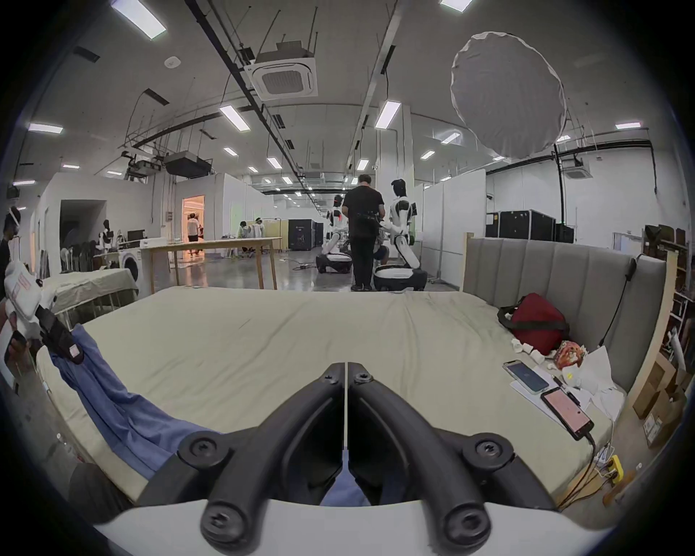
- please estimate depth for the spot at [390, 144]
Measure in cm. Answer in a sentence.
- The estimated depth of the spot at [390, 144] from the camera is 529.5 centimetres.
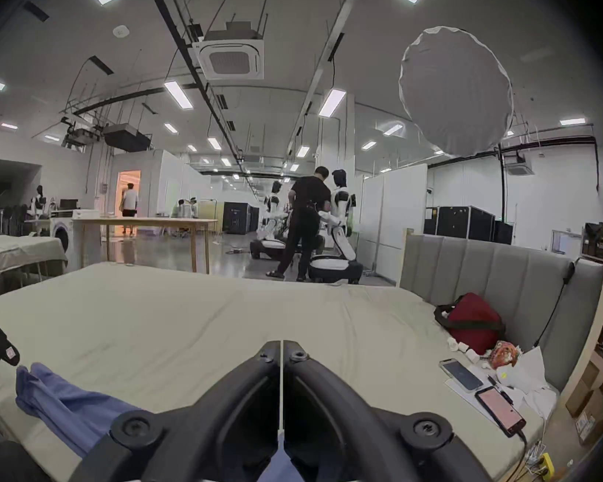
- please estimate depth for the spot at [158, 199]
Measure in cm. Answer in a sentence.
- The estimated depth of the spot at [158, 199] from the camera is 576.0 centimetres.
